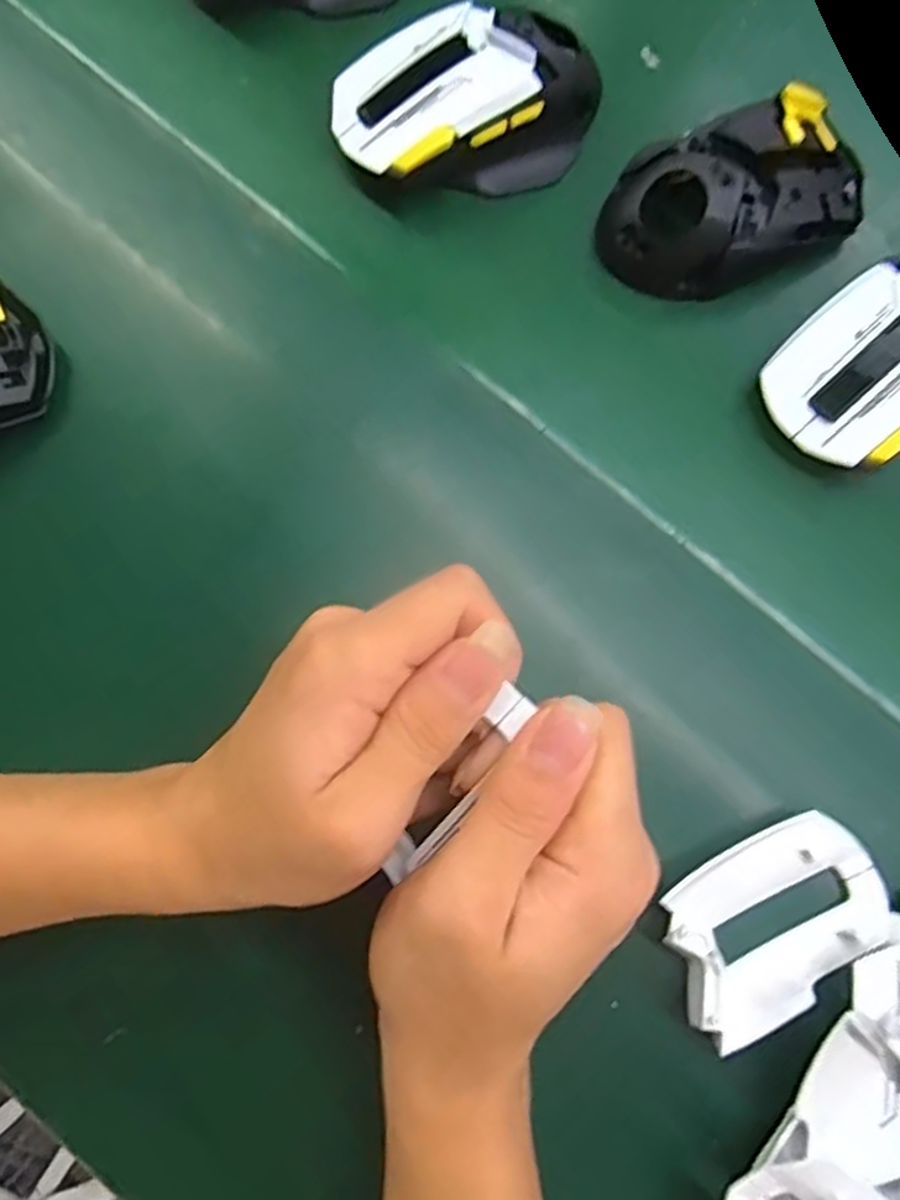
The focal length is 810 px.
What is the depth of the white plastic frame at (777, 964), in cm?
28.0
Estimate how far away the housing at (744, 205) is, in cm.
34.7
